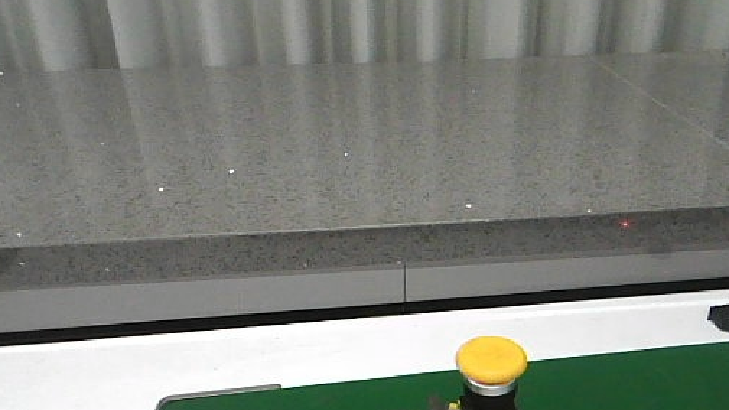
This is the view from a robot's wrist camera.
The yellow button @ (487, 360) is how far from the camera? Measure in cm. 36.1
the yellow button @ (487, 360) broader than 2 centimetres yes
